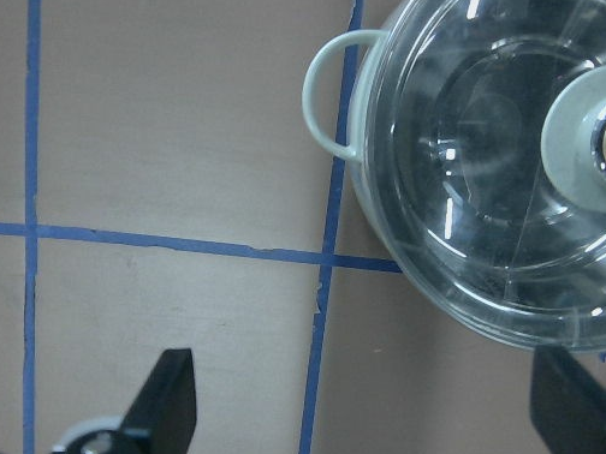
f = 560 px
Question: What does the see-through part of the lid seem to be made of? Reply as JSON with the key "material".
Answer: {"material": "glass or clear plastic"}

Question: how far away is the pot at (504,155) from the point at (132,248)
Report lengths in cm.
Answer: 29

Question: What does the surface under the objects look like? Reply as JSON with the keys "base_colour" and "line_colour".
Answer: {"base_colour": "grey-beige", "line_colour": "blue"}

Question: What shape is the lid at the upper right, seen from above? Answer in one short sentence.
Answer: The lid is round.

